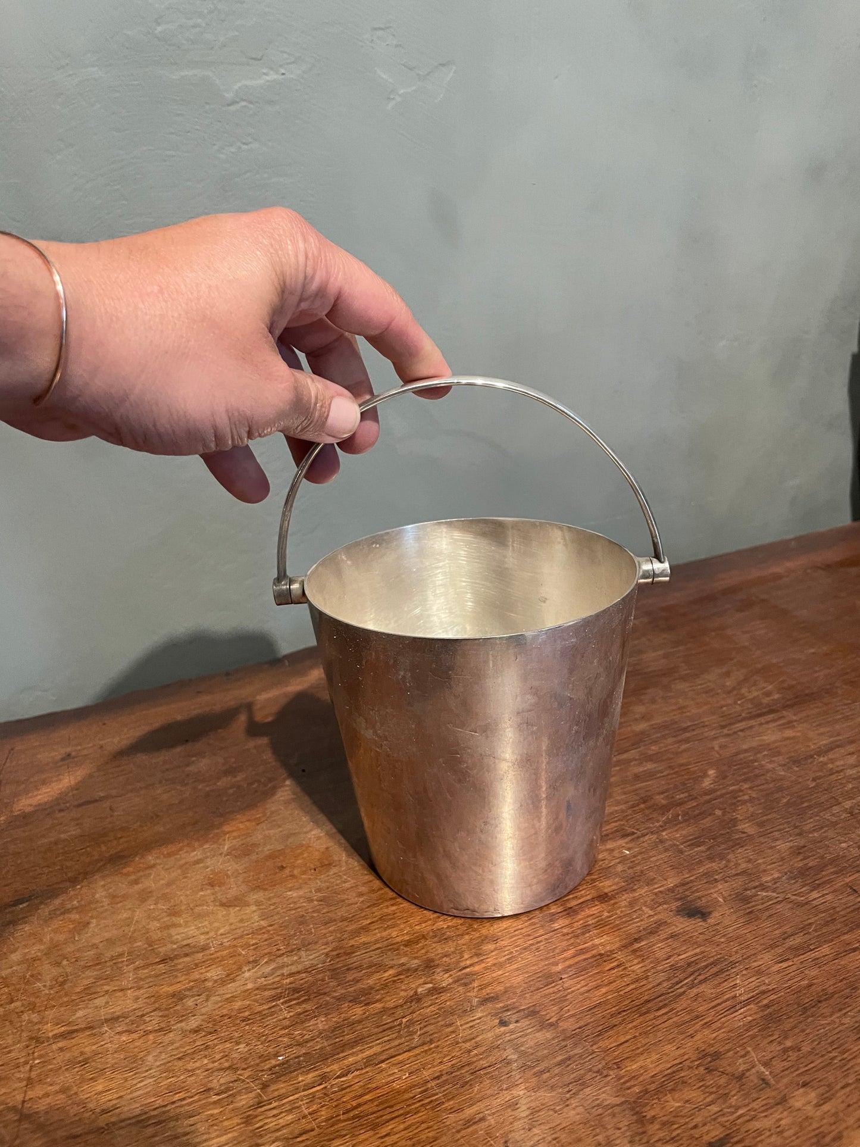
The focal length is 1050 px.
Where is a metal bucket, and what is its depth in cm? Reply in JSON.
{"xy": [476, 690], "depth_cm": 36.8}
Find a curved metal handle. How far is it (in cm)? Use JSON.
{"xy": [296, 585], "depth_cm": 42.0}
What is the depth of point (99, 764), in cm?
52.9
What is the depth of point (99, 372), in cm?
34.0
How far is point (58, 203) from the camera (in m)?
0.52
